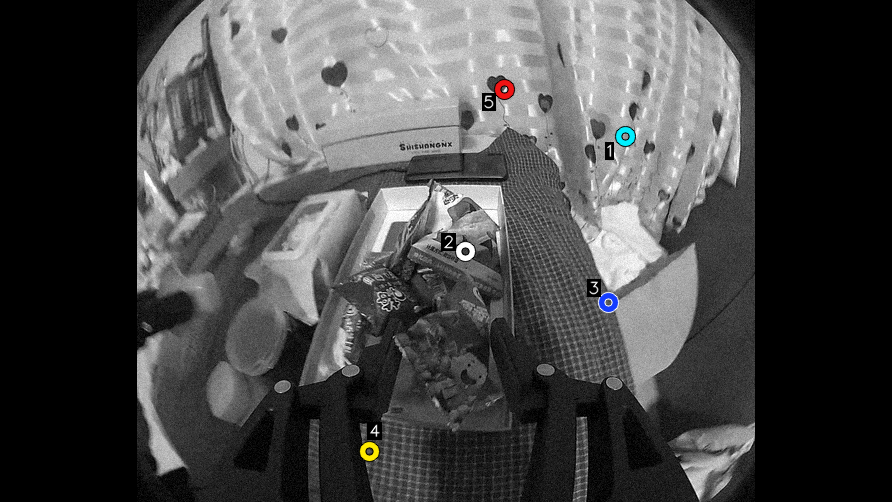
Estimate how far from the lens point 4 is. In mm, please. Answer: Roughly 129 mm.
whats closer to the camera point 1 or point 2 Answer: Point 2.
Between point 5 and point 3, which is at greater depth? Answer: Point 5.
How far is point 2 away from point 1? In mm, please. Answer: Roughly 521 mm.
